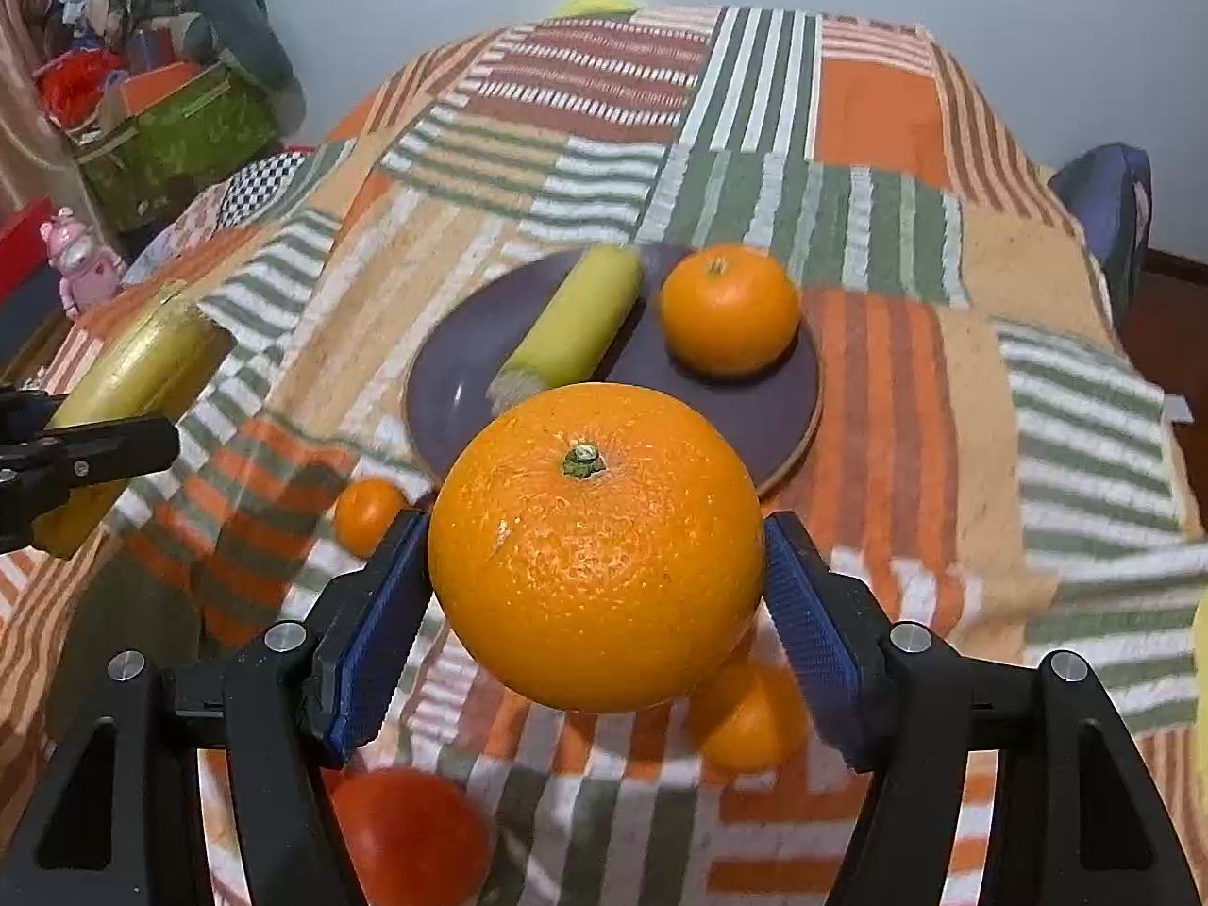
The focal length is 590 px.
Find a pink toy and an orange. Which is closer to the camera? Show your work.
Pink toy: pixel (98, 274), depth ≈ 69.7 cm
Orange: pixel (596, 526), depth ≈ 9.1 cm
Compare the depths: 9.1 < 69.7
Closer to the camera: orange
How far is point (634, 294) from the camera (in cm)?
28.7
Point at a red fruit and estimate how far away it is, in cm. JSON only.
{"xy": [418, 845], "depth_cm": 11.2}
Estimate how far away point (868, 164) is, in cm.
37.3
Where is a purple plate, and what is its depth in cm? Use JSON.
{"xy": [769, 414], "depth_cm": 23.9}
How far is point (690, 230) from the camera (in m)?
0.364
